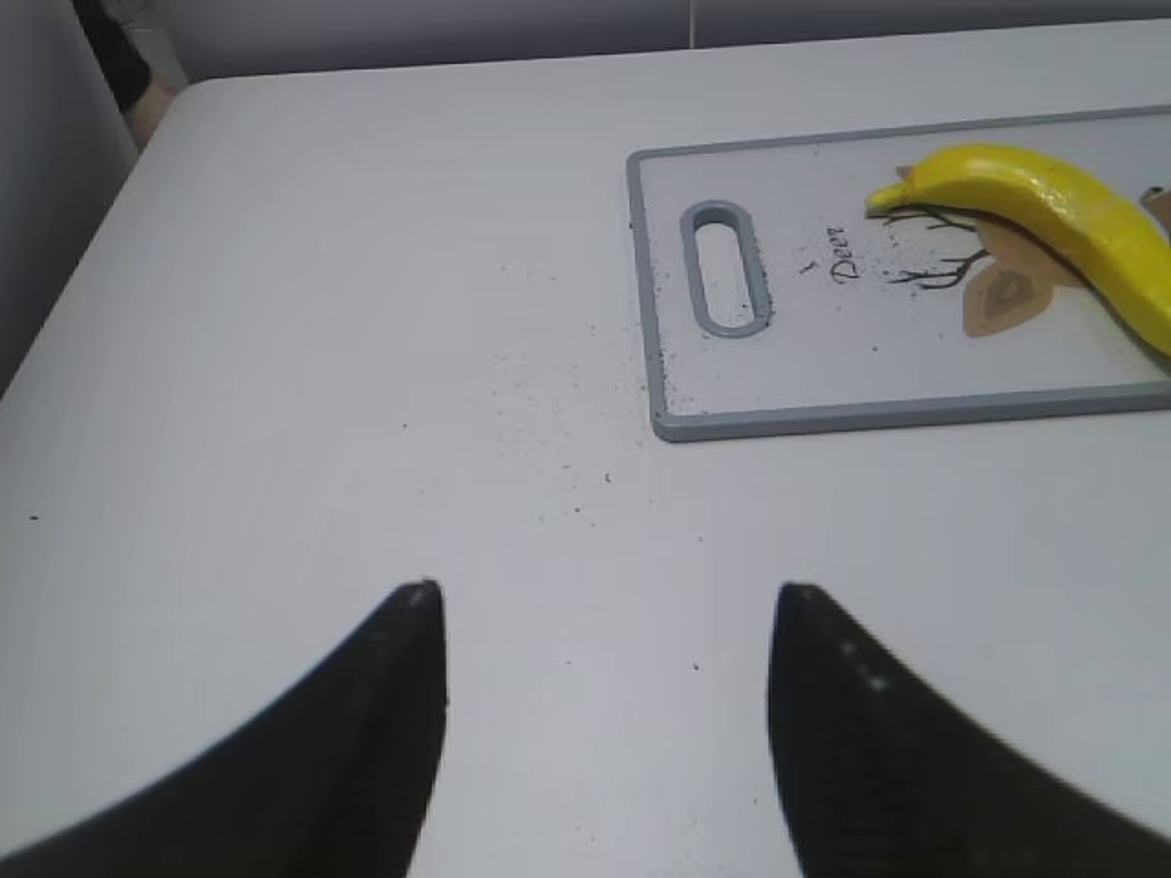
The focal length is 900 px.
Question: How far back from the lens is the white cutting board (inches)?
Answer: ~17.4 in

